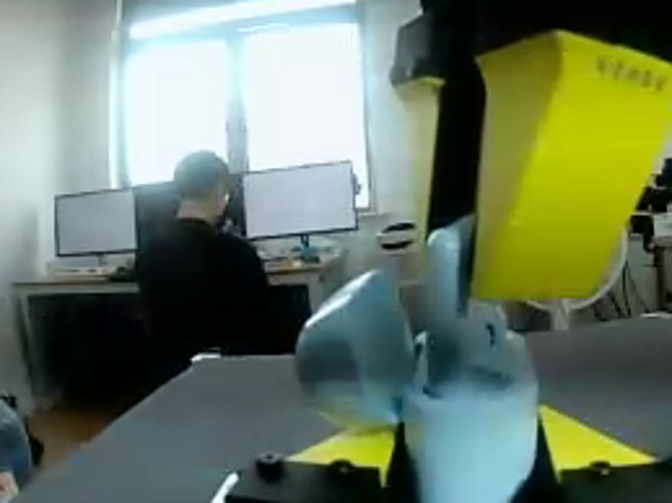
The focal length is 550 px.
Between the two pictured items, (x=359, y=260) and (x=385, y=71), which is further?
(x=385, y=71)

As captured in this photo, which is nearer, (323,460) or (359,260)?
(323,460)

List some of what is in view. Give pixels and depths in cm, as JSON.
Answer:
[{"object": "light blue earbud case", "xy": [452, 442], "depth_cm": 8.9}]

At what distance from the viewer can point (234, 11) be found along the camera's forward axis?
293.3 centimetres

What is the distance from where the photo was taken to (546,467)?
89 mm

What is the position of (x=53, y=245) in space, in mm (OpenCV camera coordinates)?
(-1640, -4, 2838)

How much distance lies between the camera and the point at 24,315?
8.349 feet

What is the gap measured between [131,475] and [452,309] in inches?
16.77

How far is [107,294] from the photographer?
2915mm

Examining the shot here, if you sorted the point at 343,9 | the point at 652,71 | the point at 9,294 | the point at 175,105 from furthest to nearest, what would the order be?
the point at 175,105
the point at 343,9
the point at 9,294
the point at 652,71

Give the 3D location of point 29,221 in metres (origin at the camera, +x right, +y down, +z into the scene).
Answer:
(-1.705, -0.121, 2.664)

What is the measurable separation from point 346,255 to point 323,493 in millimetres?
2425

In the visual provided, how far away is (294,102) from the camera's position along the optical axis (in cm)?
299.0

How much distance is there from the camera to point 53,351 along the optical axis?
272.1 centimetres

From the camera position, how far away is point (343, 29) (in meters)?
2.884

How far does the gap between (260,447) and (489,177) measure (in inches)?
17.56

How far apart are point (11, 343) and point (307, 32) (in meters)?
2.335

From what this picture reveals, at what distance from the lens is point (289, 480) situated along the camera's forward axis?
81 mm
